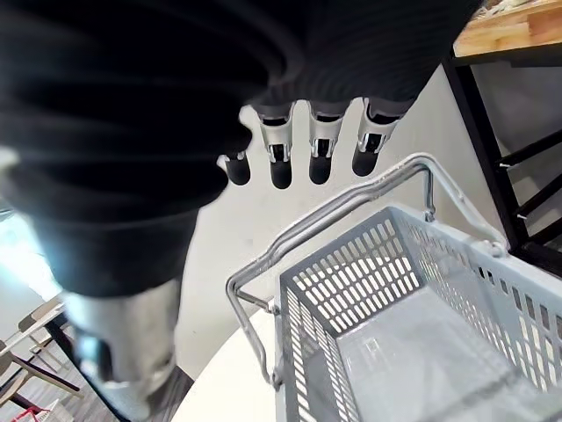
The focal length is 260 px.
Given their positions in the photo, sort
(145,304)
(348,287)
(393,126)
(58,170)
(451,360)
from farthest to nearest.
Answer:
(348,287) → (451,360) → (393,126) → (145,304) → (58,170)

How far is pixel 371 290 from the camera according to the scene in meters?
0.51

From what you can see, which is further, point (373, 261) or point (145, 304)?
point (373, 261)

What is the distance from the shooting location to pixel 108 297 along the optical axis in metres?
0.07

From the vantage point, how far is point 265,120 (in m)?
0.14

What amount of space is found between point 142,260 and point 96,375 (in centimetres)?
4.2

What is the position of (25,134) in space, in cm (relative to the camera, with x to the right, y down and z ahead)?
(-4.5, -1.5, 4.7)

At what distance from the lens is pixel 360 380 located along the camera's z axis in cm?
42.9

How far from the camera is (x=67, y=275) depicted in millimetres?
61

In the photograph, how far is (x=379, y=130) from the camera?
136mm

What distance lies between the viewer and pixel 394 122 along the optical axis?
5.20 inches

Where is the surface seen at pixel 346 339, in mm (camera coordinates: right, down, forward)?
(138, 225, 504)

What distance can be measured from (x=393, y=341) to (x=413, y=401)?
0.334 ft

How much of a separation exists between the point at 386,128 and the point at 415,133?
625 millimetres

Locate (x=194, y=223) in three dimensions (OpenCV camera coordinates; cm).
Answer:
(-2.2, 0.1, 7.2)

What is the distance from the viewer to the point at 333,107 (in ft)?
0.39

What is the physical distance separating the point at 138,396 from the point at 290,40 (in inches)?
4.44

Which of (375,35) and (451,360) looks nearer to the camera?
(375,35)

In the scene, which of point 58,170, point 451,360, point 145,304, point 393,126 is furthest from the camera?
point 451,360

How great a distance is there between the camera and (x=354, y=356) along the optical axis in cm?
46.6

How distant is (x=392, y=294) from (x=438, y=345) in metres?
0.12

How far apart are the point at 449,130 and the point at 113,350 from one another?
0.81 m

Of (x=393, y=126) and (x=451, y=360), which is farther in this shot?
(x=451, y=360)
